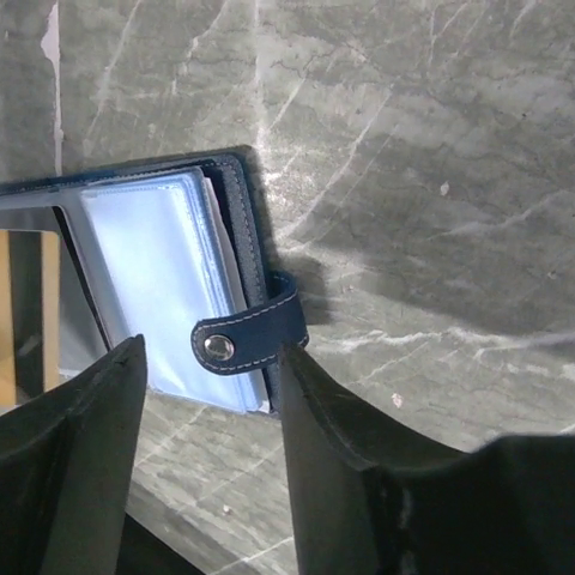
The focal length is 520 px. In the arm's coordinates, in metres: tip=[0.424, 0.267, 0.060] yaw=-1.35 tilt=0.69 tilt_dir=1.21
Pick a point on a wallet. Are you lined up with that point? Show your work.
Wallet: at (169, 278)
Going straight down, the gripper lands at: (252, 315)
Error right in the image ≈ -0.043 m
Error up in the image ≈ -0.005 m (measured in the arm's xy plane; from this camera angle, the point appears above the landing spot)
Image right, in the arm's axes = (cos(yaw), sin(yaw)) = (cos(-1.35), sin(-1.35)) = (0.219, -0.976)
Image up, in the arm's axes = (-sin(yaw), cos(yaw)) = (0.976, 0.219)
Move = error right * image right + error up * image up = -0.043 * (0.219, -0.976) + (-0.005) * (0.976, 0.219) = (-0.014, 0.041) m
Goal = tip + move = (0.424, 0.267) + (-0.014, 0.041) = (0.410, 0.308) m
Distance to move = sqrt((-0.014)^2 + 0.041^2) = 0.043 m
Lined up (within 0.02 m)? 0.043 >= 0.02, so no
